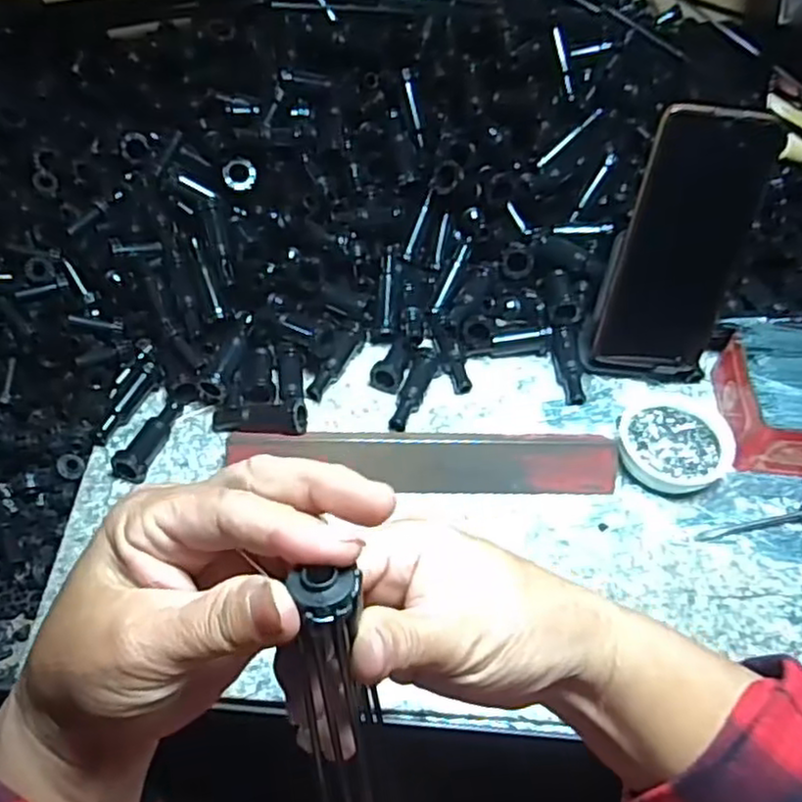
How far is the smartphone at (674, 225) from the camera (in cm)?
47.3
